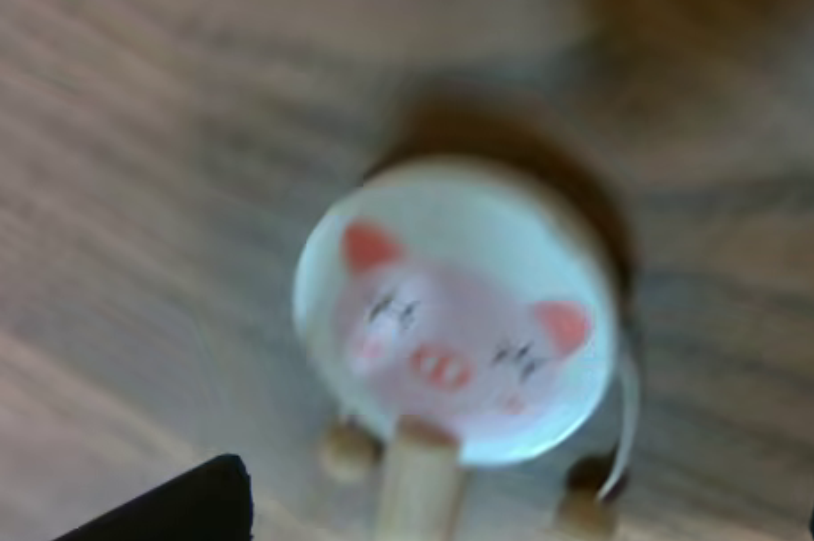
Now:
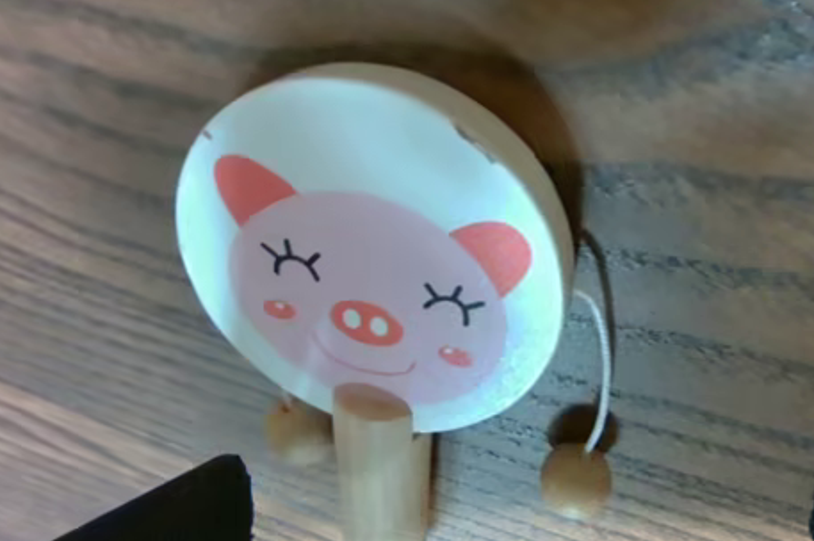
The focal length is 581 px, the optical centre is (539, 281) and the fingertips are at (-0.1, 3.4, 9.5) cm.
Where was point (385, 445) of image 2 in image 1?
[431, 474]
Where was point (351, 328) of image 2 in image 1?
[426, 369]
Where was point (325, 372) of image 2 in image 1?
[392, 403]
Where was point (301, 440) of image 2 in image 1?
[350, 460]
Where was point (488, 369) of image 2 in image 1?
[535, 417]
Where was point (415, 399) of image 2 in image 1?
[466, 436]
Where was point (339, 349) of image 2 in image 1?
[410, 385]
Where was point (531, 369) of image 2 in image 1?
[570, 422]
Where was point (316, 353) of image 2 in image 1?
[389, 386]
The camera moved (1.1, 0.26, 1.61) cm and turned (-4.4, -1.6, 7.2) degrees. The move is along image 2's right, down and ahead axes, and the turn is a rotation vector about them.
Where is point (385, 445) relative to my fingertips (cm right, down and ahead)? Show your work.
Same point in image 1: (431, 474)
Lens distortion: small
Without the rotation = (431, 474) rotated by (4.4, 1.6, -7.2) degrees = (471, 436)
Shift in x = 471 - 385 = 86 px
Pixels from centre = 471 - 539 = -68 px
Depth = (focal length * move right - pixels from centre * move ahead) / shift = (581 * 1.1 - (-68) * 1.61) / 86 = (639.1 - (-109.48)) / 86 = 748.58 / 86 = 8.7 cm
Right of the camera = (x - centre x) * depth / focal length = (385 - 539) * 8.7 / 581 = -2.3 cm
Down from the camera = (y - centre y) * depth / focal length = (445 - 281) * 8.7 / 581 = 2.5 cm
Offset = (right, down, depth) - fingertips = (-2.3, 2.5, 8.7) - (-0.1, 3.4, 9.5) = (-2.2, -0.9, -0.8) cm
Between the fingers? maybe
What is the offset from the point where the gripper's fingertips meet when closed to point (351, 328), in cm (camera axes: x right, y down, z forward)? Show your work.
Same point in image 1: (426, 369)
Lens distortion: small
Without the rotation = (426, 369) rotated by (4.4, 1.6, -7.2) degrees = (453, 336)
Shift in x = 453 - 351 = 102 px
Pixels from centre = 453 - 539 = -86 px
Depth = (focal length * move right - pixels from centre * move ahead) / shift = (581 * 1.1 - (-86) * 1.61) / 102 = (639.1 - (-138.46)) / 102 = 777.56 / 102 = 7.6 cm
Right of the camera = (x - centre x) * depth / focal length = (351 - 539) * 7.6 / 581 = -2.5 cm
Down from the camera = (y - centre y) * depth / focal length = (328 - 281) * 7.6 / 581 = 0.6 cm
Offset = (right, down, depth) - fingertips = (-2.5, 0.6, 7.6) - (-0.1, 3.4, 9.5) = (-2.4, -2.8, -1.9) cm
Between the fingers? no
